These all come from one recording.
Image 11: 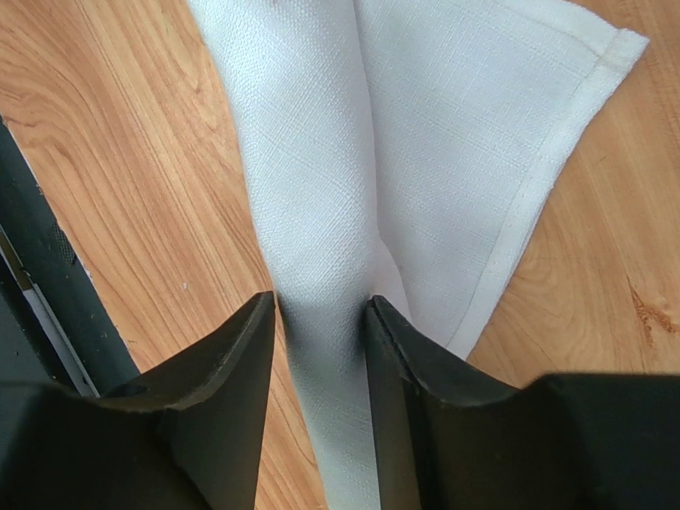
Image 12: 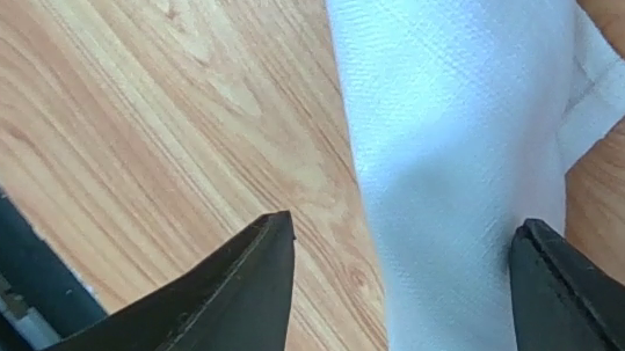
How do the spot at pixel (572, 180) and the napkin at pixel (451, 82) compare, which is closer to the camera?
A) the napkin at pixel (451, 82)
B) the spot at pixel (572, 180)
A)
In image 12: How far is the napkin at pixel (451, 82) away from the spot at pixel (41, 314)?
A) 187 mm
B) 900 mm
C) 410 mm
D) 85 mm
A)
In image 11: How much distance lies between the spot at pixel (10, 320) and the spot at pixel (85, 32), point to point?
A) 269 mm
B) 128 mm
B)
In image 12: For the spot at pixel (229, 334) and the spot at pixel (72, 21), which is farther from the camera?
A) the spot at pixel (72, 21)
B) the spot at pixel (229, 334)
A)
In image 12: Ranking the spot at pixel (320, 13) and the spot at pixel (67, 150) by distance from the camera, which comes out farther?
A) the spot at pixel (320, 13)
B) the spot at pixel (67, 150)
B)
